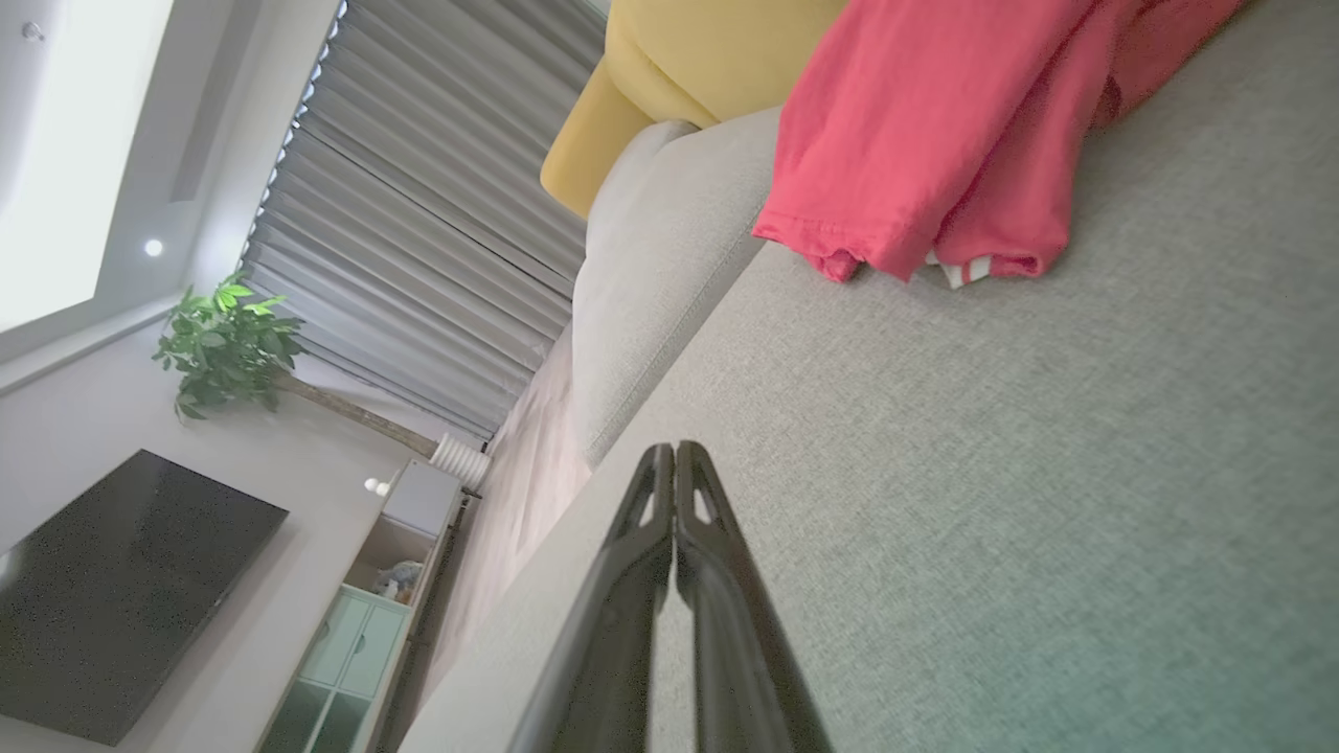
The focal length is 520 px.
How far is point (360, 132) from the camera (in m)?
3.041
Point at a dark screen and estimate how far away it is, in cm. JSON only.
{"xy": [126, 594], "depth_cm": 185.9}
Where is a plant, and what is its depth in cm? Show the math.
Pixel: (224, 339)
Opposite edges: (193, 418), (257, 295)
Size in the image = sqrt((257 - 193)**2 + (418 - 295)**2) = 139 px
Actual size ~ 78.0 cm
Distance = focal length * actual size / size in the image = 520 * 78.0 / 139 = 291.8 cm
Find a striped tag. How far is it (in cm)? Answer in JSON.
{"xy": [954, 272], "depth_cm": 18.6}
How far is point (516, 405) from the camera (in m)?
3.929
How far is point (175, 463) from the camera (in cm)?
236.6
